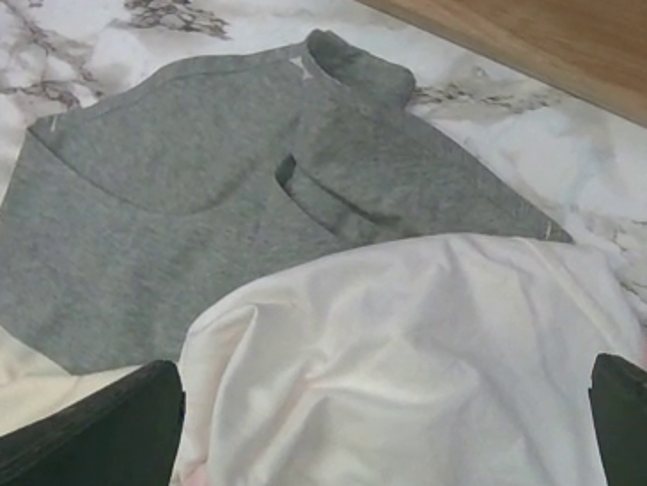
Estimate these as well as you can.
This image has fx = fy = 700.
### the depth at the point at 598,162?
approx. 32.4cm

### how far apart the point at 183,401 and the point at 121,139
approx. 26.8cm

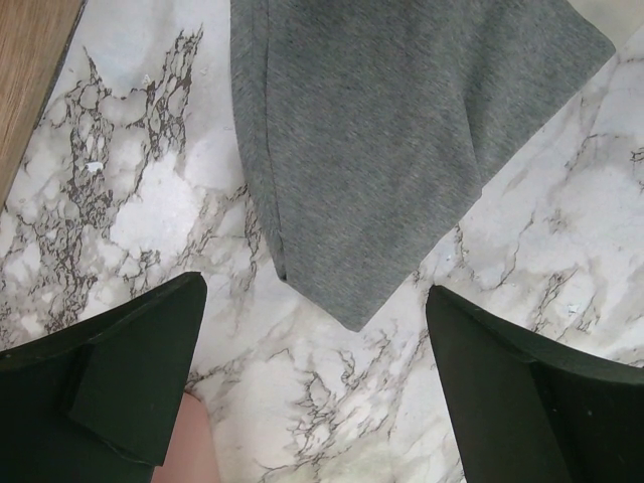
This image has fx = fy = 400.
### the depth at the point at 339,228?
approx. 23.7cm

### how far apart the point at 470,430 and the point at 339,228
approx. 14.6cm

